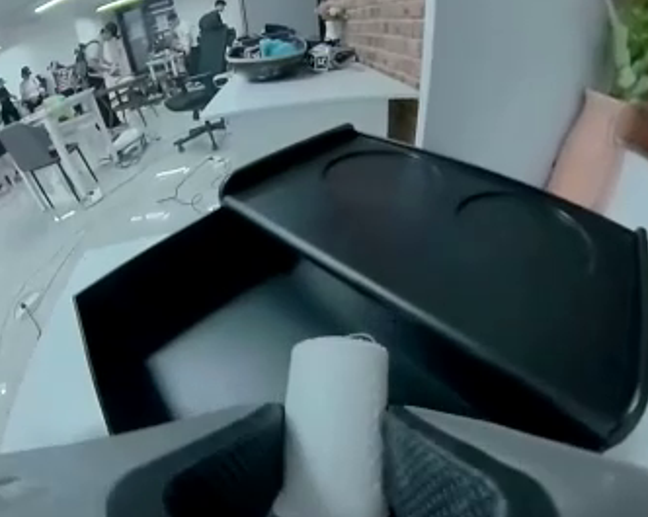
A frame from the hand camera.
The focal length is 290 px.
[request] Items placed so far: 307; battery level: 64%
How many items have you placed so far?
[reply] 307 items
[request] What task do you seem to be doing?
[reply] I seem to be moving a white cylindrical object into or out of a black box with a tray-like lid.
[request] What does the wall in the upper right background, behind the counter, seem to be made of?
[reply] It seems to be made of brick.
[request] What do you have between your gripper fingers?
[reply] I'm holding a white, roughly cylindrical object.
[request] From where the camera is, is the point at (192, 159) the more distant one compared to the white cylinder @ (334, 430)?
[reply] yes
